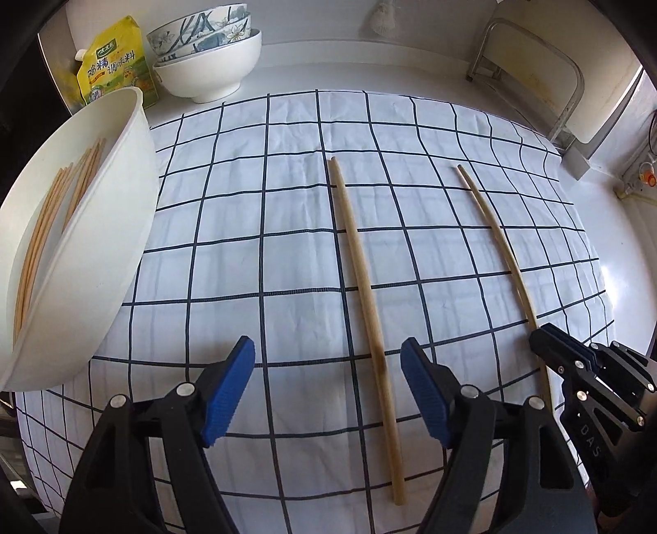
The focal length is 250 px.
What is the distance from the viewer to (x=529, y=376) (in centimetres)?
12.4

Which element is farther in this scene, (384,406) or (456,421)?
(384,406)

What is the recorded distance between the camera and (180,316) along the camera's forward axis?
131 mm

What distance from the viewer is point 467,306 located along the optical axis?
14.2 centimetres

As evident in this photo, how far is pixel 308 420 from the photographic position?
11.4cm

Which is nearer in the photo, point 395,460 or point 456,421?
point 456,421

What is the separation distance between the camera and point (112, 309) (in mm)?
113

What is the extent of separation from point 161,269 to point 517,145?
0.368m

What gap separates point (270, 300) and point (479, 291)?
0.440 ft

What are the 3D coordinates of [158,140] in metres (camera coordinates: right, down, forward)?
(-0.175, -0.139, 0.188)

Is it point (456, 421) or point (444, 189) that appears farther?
point (444, 189)

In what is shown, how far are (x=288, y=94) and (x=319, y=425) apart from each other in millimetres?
266

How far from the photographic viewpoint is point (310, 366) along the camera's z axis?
0.125 m

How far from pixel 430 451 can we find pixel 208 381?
0.121 metres

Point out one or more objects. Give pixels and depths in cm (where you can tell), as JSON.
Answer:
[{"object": "checked cloth", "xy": [255, 214], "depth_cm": 16.0}, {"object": "white tub", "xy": [99, 255]}, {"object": "metal rack", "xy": [581, 84]}, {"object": "yellow seasoning pouch", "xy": [115, 58]}]

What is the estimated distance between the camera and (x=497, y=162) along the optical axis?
8.01 inches

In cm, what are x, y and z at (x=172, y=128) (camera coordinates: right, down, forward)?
(-16.1, -15.2, 19.0)

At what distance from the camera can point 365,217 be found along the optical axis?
163 millimetres
